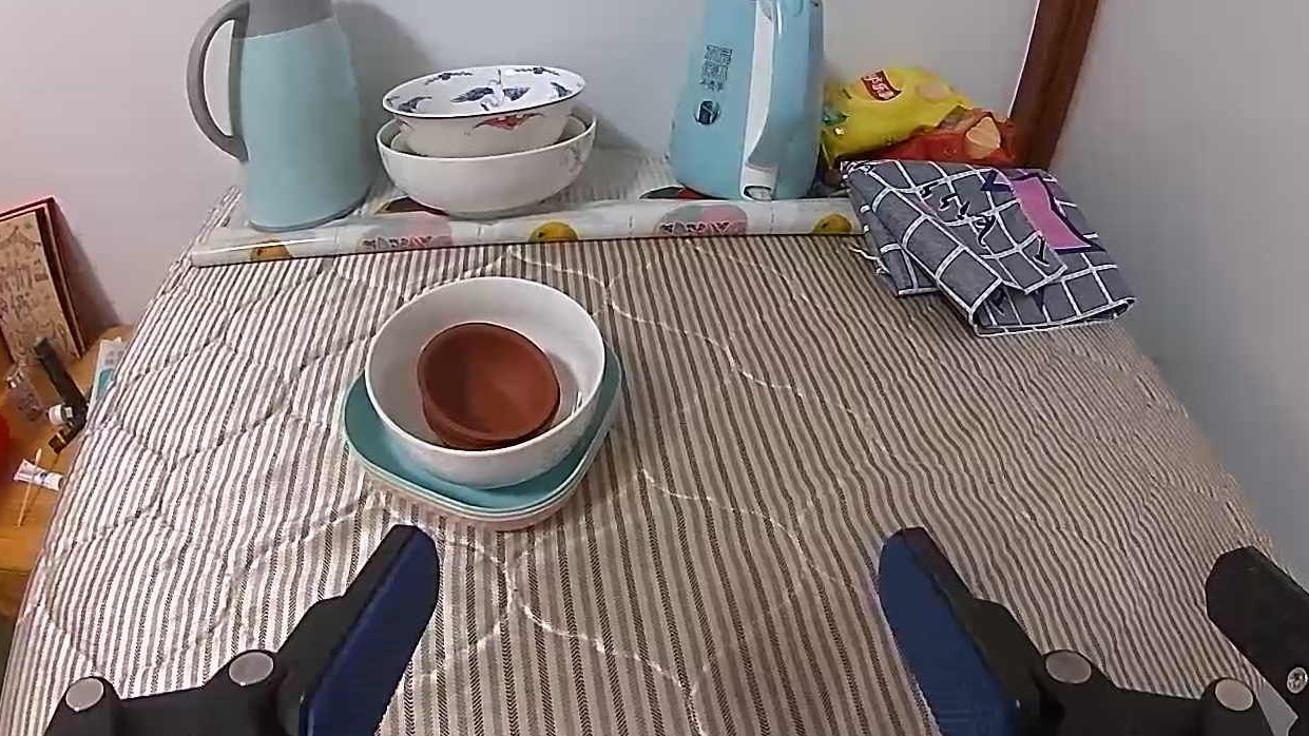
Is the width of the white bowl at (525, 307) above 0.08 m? Yes.
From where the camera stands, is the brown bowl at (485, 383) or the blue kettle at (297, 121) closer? The brown bowl.
